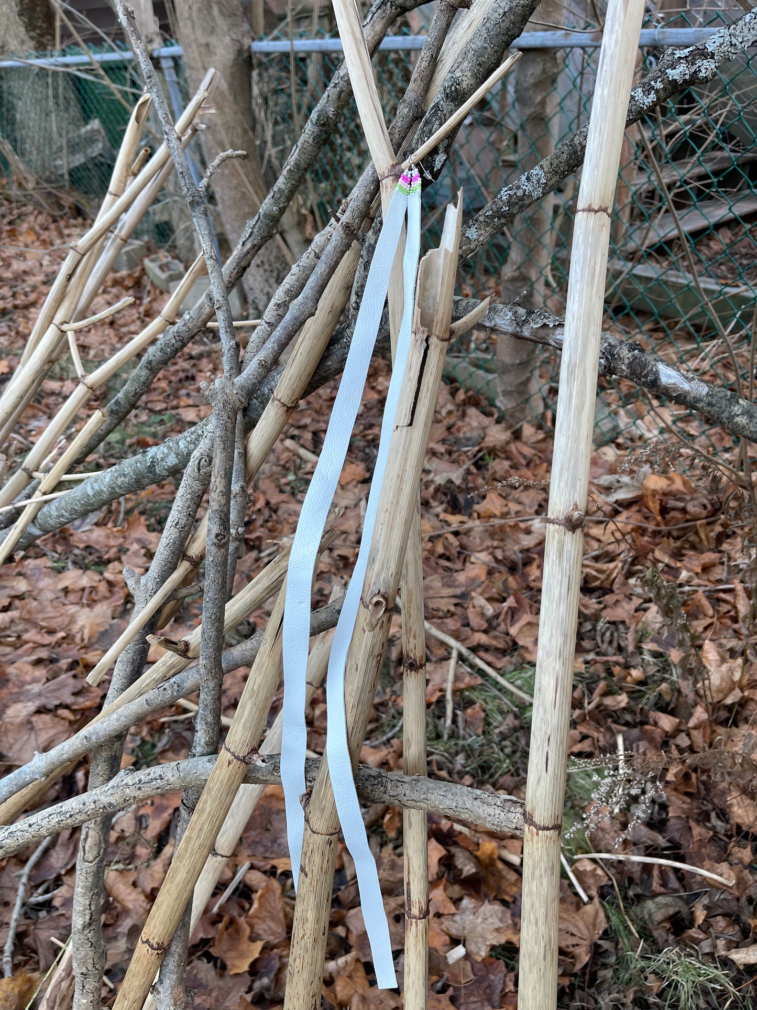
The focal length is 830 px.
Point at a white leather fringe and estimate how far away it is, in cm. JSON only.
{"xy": [354, 590], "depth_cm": 67.1}
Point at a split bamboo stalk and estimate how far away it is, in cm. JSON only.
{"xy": [256, 436], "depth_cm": 83.0}
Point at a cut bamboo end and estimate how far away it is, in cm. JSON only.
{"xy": [462, 110], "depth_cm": 66.6}
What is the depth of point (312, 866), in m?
0.699
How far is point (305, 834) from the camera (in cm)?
70.8
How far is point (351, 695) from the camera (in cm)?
67.7
